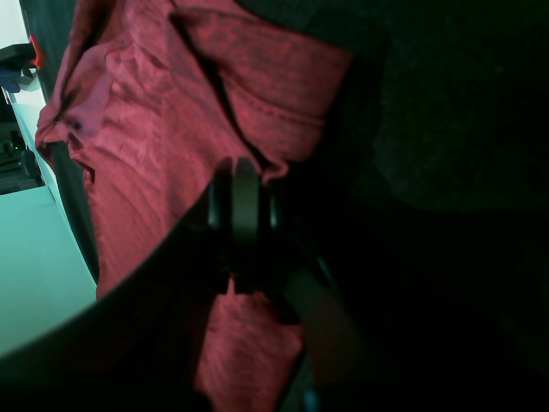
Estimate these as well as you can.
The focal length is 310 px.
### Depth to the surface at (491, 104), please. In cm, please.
I'd estimate 7.3 cm.

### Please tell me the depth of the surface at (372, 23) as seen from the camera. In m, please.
It's 0.085 m away.

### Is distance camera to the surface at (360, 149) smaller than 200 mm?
yes

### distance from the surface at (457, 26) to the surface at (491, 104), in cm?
It comes to 1.9 cm.

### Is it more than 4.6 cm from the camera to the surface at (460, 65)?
yes

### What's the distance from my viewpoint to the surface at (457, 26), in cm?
Depth: 7.2 cm.

